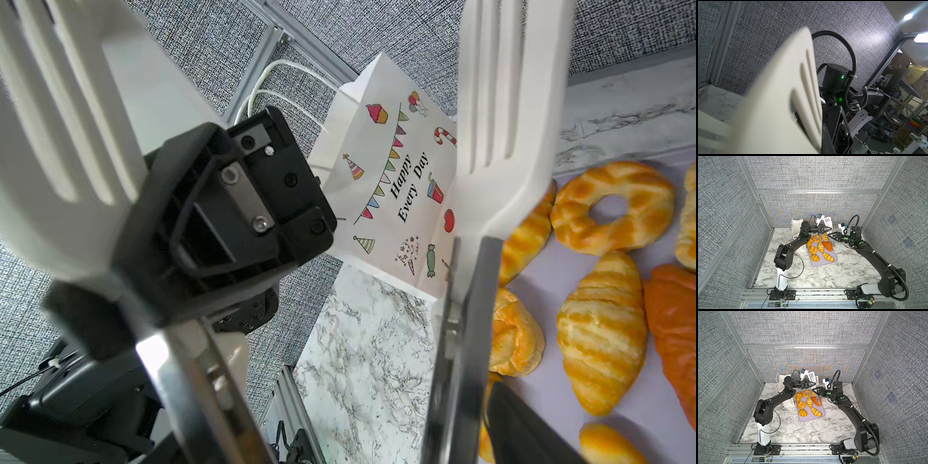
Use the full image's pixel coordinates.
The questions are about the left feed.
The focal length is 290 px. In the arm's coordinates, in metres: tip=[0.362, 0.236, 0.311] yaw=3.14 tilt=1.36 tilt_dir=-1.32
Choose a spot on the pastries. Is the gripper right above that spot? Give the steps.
Pastries: pixel (604, 335)
Where the gripper would land: (361, 399)
Gap right in the image ≈ 0.033 m
Gap up in the image ≈ 0.084 m
Image right, in the arm's axes = (cos(yaw), sin(yaw)) = (cos(3.14), sin(3.14)) = (-1.000, 0.002)
Image up, in the arm's axes = (-sin(yaw), cos(yaw)) = (-0.002, -1.000)
Move = gap right * image right + gap up * image up = 0.033 * (-1.000, 0.002) + 0.084 * (-0.002, -1.000) = (-0.033, -0.084) m
New position = tip + move = (0.362, 0.236) + (-0.033, -0.084) = (0.329, 0.152) m
Distance to move = sqrt((-0.033)^2 + (-0.084)^2) = 0.090 m
Lined up (within 0.02 m)? 0.090 >= 0.02, so no
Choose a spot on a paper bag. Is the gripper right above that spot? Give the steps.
Paper bag: pixel (394, 186)
Where the gripper would land: (361, 399)
Gap right in the image ≈ -0.055 m, after correcting for the viewing angle (in raw pixels, the point is right of the landing spot)
Gap up in the image ≈ 0.245 m
Image right, in the arm's axes = (cos(yaw), sin(yaw)) = (cos(3.14), sin(3.14)) = (-1.000, 0.002)
Image up, in the arm's axes = (-sin(yaw), cos(yaw)) = (-0.002, -1.000)
Move = gap right * image right + gap up * image up = -0.055 * (-1.000, 0.002) + 0.245 * (-0.002, -1.000) = (0.055, -0.245) m
New position = tip + move = (0.362, 0.236) + (0.055, -0.245) = (0.417, -0.009) m
Distance to move = sqrt(0.055^2 + (-0.245)^2) = 0.251 m
Lined up (within 0.02 m)? 0.251 >= 0.02, so no
